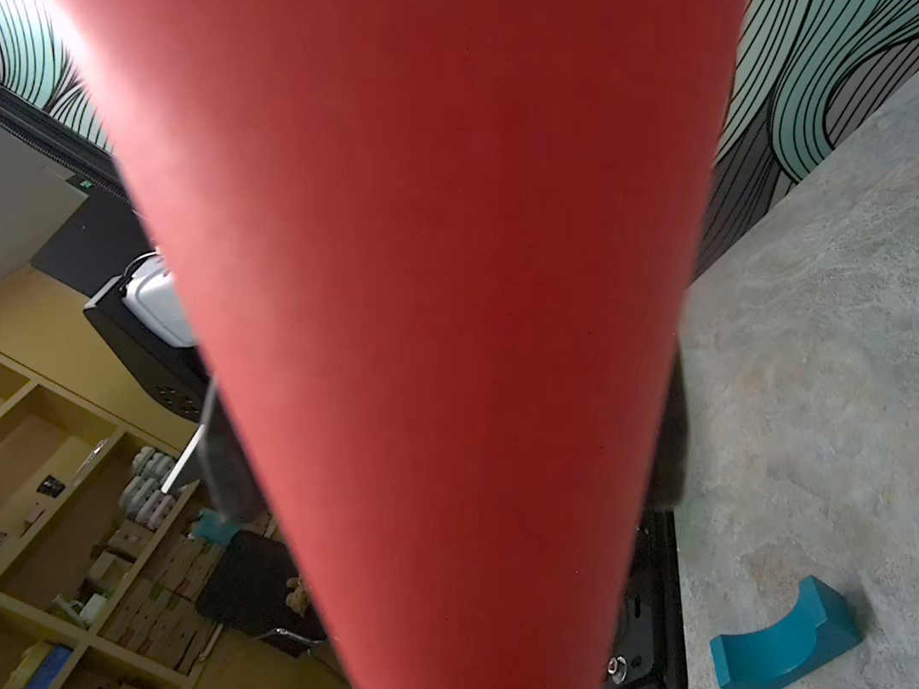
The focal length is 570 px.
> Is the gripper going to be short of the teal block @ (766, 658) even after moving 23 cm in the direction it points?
no
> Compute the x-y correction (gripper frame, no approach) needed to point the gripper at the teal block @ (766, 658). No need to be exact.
14 cm to the right and 23 cm down
